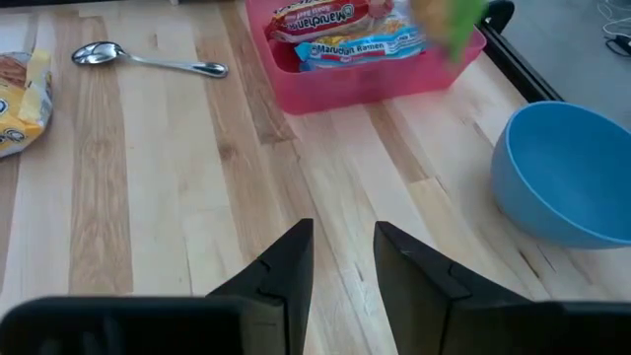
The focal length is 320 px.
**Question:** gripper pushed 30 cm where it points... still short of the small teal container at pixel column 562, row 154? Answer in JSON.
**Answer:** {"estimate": false}

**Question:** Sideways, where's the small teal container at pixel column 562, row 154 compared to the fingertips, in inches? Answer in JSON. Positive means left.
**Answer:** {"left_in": -10.0}

